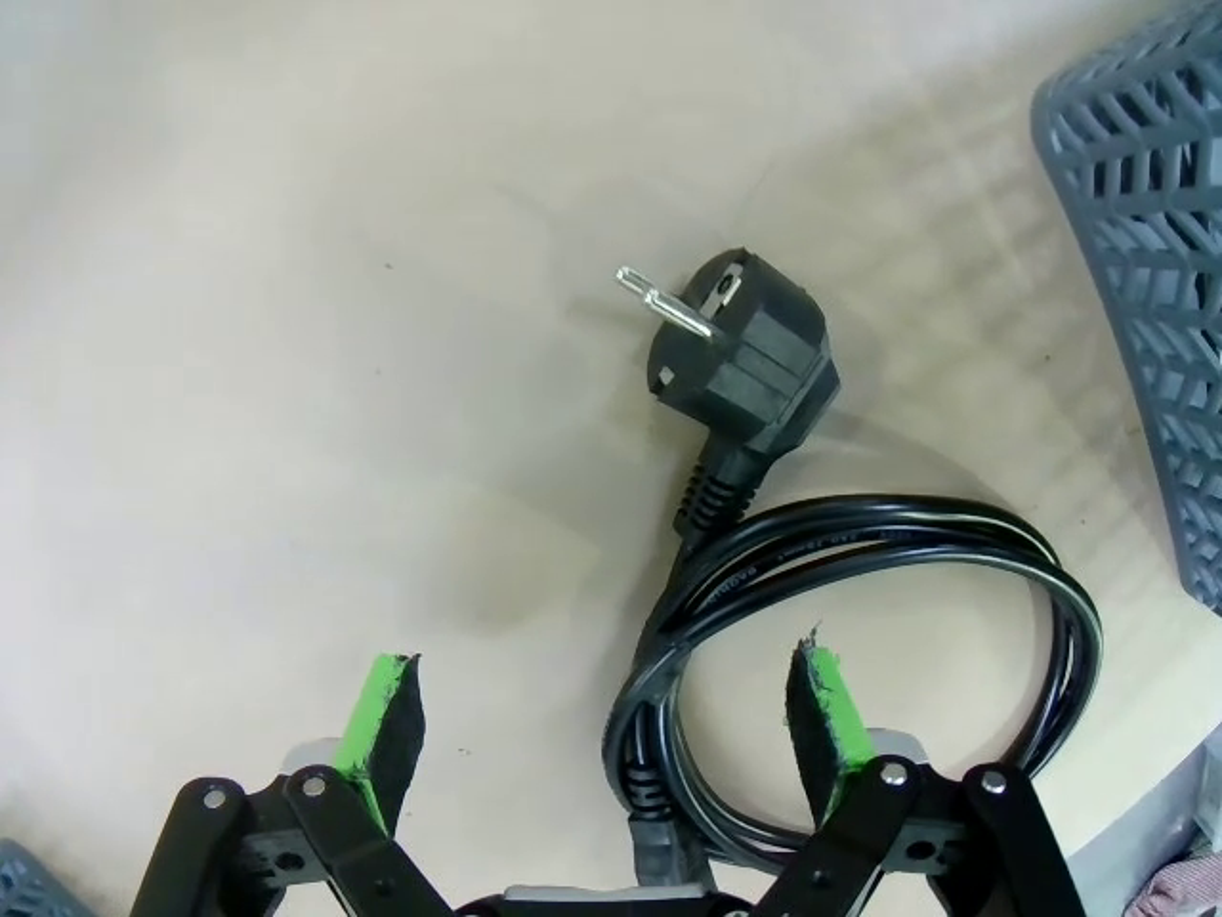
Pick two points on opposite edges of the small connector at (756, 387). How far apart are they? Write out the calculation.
Physical size ≈ 3.7 cm
Endpoints: (672, 406), (836, 369)
Size in pixels = sqrt((836 - 672)^2 + (406 - 369)^2) = 168 px
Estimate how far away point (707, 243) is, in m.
0.160
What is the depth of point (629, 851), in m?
0.205
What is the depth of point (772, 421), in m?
0.142
